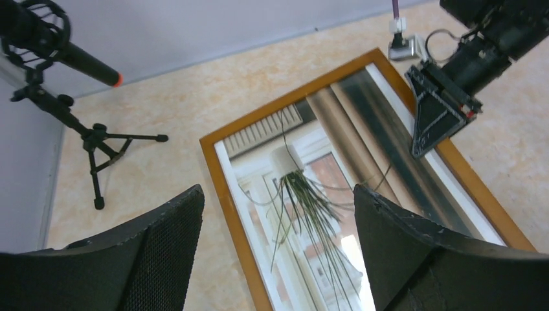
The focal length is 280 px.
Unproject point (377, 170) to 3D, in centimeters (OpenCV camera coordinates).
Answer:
(14.4, 2.2, 40.7)

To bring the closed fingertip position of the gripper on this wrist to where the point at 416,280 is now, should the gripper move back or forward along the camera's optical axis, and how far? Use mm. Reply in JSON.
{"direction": "back", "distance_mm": 67}

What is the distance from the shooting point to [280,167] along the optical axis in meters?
0.44

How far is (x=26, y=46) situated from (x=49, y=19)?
0.12m

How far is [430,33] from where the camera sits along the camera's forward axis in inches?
24.06

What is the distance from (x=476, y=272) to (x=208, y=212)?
0.44 meters

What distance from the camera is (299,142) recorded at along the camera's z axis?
0.45m

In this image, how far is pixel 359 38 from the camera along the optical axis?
0.63m

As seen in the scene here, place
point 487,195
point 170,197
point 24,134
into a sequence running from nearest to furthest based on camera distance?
point 487,195, point 170,197, point 24,134

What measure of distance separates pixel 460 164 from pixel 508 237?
0.10m

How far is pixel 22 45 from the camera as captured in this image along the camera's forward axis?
35.8 centimetres

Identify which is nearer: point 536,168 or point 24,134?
point 536,168

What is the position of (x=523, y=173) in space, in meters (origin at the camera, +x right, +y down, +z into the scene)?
(0.387, 0.028, 0.438)

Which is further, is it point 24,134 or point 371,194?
point 24,134

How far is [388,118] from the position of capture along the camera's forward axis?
429 millimetres

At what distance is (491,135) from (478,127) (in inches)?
0.89

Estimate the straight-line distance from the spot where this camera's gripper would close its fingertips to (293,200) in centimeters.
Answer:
27.4

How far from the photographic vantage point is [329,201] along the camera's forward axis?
40.6 cm

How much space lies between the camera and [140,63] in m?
0.64

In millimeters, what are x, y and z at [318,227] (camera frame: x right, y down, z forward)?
(56, 101, 394)

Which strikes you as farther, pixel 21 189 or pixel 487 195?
pixel 21 189

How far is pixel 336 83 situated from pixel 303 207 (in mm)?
211

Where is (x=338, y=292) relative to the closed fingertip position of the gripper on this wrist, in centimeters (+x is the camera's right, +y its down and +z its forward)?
(7.7, 15.6, 20.8)

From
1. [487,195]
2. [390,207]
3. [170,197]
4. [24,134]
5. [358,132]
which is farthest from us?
[24,134]

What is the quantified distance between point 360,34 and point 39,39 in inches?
22.98

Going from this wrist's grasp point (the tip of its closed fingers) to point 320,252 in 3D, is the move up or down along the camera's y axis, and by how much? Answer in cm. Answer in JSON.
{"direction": "down", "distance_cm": 11.3}

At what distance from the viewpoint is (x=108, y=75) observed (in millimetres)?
501
